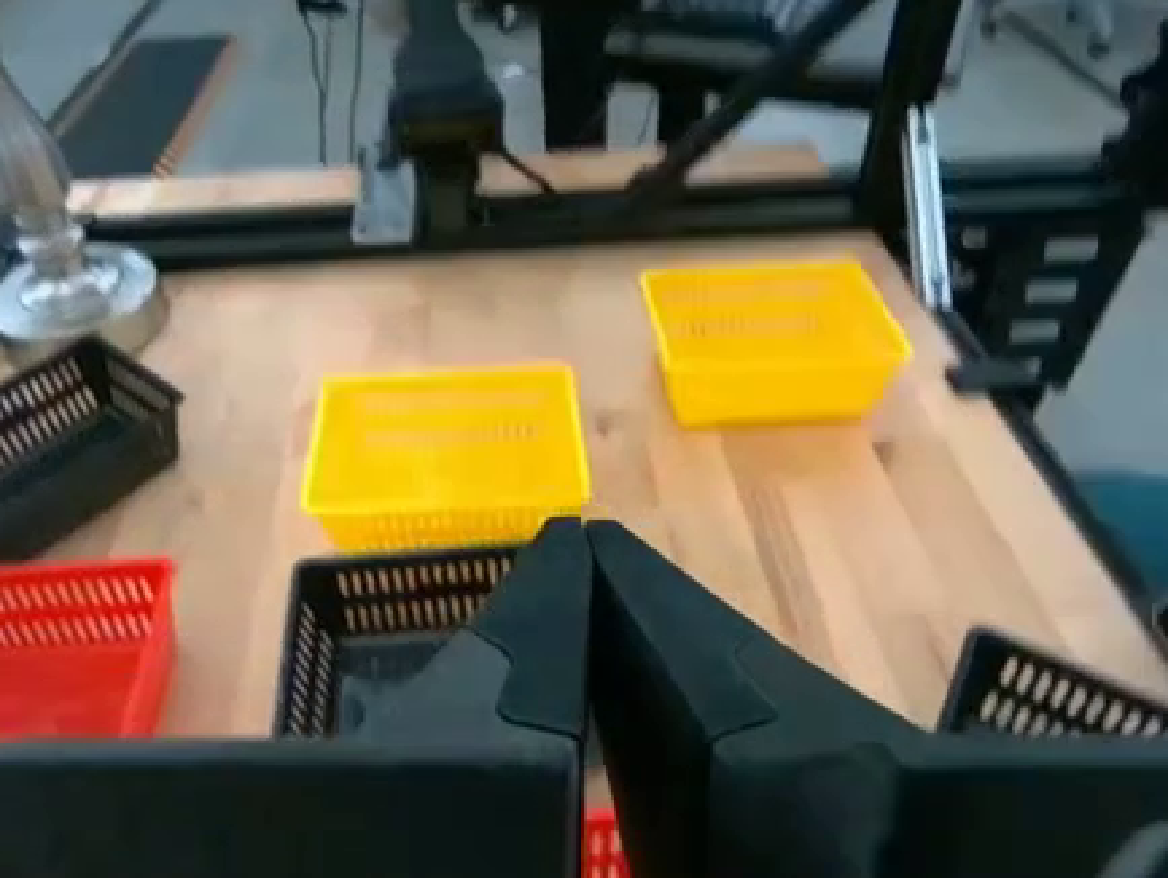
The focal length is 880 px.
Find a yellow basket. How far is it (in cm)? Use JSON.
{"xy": [779, 332], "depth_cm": 62.9}
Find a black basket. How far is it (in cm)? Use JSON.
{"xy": [30, 459], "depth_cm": 55.9}
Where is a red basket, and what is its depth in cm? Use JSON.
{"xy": [1, 653], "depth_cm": 45.7}
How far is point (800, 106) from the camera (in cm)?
89.2
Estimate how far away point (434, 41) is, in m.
0.644
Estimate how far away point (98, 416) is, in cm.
58.8
